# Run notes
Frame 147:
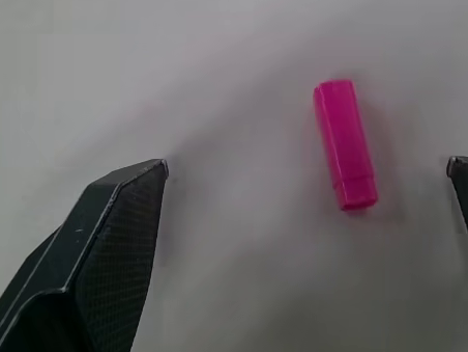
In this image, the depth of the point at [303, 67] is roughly 4.6 in.
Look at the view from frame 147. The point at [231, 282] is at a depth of 4.0 in.
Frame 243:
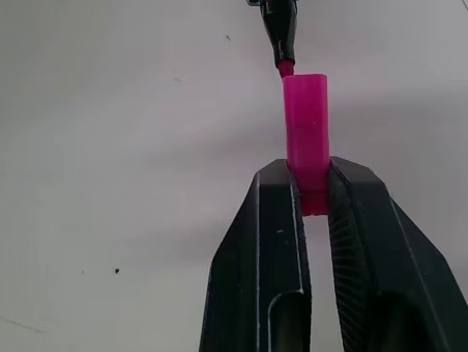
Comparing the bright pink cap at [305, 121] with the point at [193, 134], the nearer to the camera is the bright pink cap at [305, 121].
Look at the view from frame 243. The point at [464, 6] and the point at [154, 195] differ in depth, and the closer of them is the point at [154, 195].
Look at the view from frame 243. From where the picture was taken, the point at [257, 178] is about 3.3 in away.
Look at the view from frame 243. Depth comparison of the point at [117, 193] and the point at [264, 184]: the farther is the point at [117, 193].
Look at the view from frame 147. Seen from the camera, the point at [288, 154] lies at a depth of 4.3 in.
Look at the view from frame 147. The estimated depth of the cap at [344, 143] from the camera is 3.9 in.
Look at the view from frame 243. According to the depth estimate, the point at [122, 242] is 6.7 in from the camera.
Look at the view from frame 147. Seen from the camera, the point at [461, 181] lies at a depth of 3.5 in.
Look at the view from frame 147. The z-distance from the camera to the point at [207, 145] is 4.4 in.
